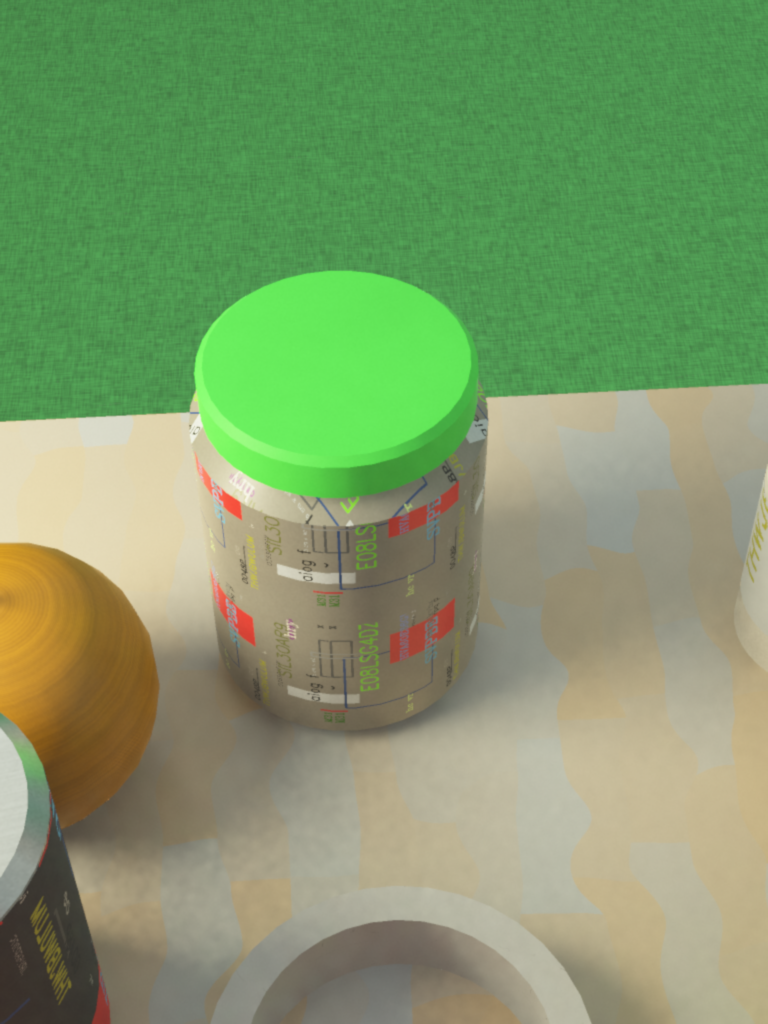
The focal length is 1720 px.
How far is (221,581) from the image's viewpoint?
479 millimetres

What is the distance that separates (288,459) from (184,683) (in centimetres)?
12.2

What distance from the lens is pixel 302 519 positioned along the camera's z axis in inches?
17.10

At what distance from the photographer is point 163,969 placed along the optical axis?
0.458 meters

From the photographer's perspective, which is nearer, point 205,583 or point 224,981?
point 224,981

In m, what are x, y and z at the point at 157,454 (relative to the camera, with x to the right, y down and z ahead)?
(-0.077, -0.019, 0.584)

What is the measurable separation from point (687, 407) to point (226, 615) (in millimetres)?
195

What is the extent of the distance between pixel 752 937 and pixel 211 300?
5.208 ft

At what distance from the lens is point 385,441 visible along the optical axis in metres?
0.425

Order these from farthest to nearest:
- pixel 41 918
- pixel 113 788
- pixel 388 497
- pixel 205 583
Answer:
pixel 205 583 → pixel 113 788 → pixel 388 497 → pixel 41 918

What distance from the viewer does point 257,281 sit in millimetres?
2002

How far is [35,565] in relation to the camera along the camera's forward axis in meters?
0.458

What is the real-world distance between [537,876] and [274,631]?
0.099 m

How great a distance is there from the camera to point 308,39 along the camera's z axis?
91.81 inches

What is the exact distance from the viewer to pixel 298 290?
1.519 feet

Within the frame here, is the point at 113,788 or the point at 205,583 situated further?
the point at 205,583

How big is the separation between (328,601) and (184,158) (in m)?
1.781

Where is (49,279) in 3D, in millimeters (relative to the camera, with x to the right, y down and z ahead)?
(-389, -271, 2008)

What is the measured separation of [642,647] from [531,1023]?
5.19 inches

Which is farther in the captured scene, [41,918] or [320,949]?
[320,949]

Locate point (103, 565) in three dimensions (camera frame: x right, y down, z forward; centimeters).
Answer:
(-9.0, 1.7, 55.1)

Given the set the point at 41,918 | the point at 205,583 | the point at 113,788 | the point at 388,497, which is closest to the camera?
the point at 41,918

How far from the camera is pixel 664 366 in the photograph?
1.901 meters
